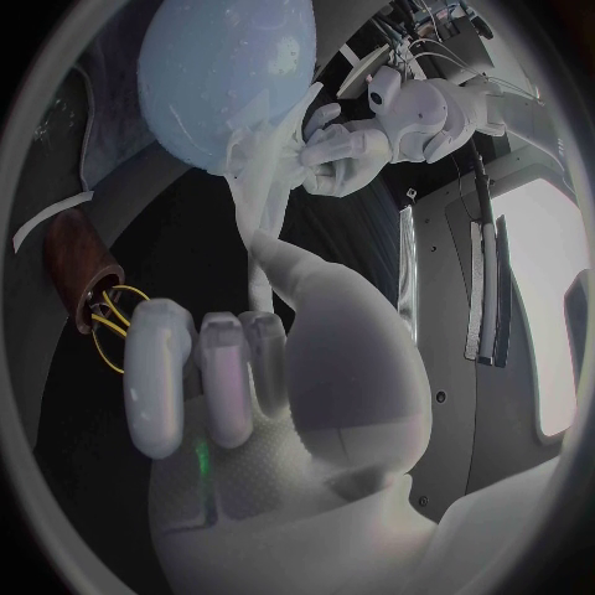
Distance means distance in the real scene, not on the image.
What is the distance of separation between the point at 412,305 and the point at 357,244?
911mm

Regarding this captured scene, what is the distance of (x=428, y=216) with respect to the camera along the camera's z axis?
1.908 metres

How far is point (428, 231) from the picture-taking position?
5.929ft

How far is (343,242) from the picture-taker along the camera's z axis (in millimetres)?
1169

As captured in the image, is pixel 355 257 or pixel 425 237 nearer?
pixel 355 257

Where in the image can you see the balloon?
[229, 76]

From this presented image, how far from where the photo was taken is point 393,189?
228.9cm

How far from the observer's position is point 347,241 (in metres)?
1.204

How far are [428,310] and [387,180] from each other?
1887mm

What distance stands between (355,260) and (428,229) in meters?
1.635

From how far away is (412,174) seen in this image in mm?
2006

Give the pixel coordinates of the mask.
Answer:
(263, 167)

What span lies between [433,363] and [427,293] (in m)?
0.673

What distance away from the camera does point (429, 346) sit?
1193 millimetres

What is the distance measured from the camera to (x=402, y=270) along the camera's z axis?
186.1cm

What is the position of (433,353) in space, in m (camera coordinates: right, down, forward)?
(1.244, 0.404, 1.129)

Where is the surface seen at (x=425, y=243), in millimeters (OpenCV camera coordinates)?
(1783, -572, 1764)
